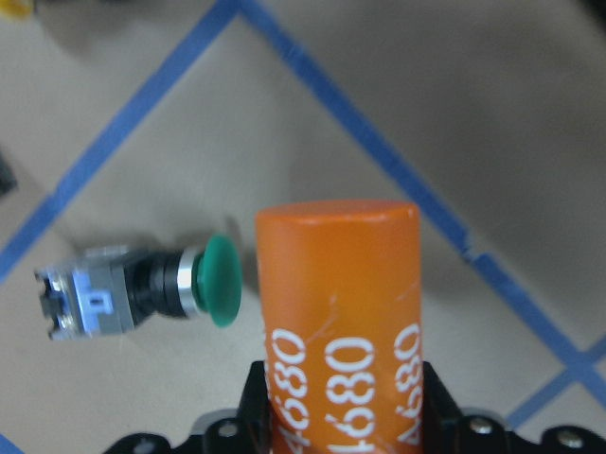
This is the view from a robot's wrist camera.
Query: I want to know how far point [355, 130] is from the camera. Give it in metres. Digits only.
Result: 0.203
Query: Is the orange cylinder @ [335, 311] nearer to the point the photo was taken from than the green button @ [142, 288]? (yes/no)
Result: Yes.
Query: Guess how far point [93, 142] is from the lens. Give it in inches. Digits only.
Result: 8.2
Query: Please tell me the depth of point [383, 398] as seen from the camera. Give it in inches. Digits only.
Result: 4.3
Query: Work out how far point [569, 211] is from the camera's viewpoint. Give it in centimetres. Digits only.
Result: 20.6
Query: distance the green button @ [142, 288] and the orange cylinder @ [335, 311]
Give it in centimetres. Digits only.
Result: 12.0
